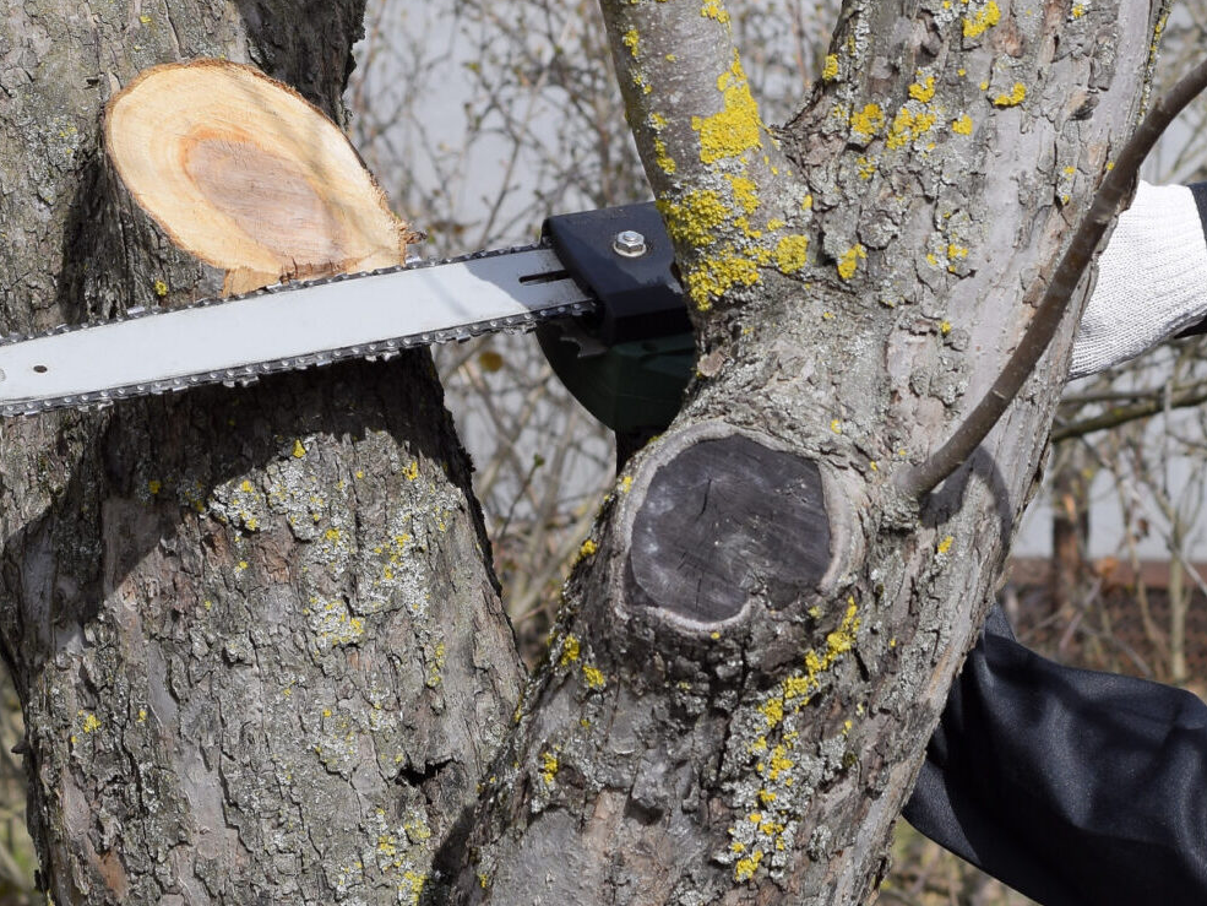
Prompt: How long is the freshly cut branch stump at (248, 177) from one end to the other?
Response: 0.16 metres

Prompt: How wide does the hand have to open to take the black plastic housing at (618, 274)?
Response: 0.08 metres

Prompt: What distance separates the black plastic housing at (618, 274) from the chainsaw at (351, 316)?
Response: 0.15 metres

